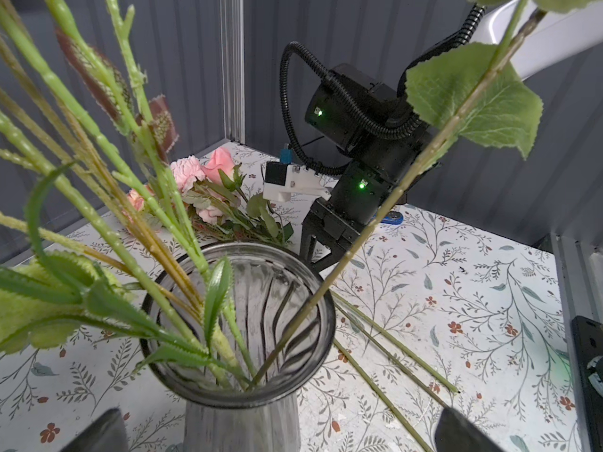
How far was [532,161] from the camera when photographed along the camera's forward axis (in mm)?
594

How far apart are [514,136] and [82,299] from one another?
7.32 inches

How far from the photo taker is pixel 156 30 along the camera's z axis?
0.557 meters

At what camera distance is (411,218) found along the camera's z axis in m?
0.619

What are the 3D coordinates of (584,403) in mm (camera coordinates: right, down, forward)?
(322, 192, 377)

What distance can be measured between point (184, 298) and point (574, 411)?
17.67 inches

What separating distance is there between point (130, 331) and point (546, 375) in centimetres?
47.4

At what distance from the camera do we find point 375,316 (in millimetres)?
433

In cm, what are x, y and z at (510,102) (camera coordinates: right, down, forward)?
(9.2, -5.0, 15.0)

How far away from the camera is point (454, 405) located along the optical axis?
1.158 feet

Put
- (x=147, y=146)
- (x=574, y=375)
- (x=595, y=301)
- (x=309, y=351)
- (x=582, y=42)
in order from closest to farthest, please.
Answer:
(x=147, y=146) → (x=309, y=351) → (x=582, y=42) → (x=574, y=375) → (x=595, y=301)

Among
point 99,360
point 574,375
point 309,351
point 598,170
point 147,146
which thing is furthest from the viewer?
point 598,170

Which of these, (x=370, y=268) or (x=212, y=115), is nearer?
(x=370, y=268)

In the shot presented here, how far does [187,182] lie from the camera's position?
45.8cm

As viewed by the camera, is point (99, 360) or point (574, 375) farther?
point (574, 375)

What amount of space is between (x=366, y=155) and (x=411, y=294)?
0.231 m

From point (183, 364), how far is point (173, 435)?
8.44 inches

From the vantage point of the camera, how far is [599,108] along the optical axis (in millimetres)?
524

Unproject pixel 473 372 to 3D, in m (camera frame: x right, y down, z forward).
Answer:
(0.205, 0.166, 0.388)

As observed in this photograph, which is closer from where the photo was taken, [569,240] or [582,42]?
[582,42]

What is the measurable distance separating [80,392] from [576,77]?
0.771 metres

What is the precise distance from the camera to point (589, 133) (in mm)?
542

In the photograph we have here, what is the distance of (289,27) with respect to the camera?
2.206ft
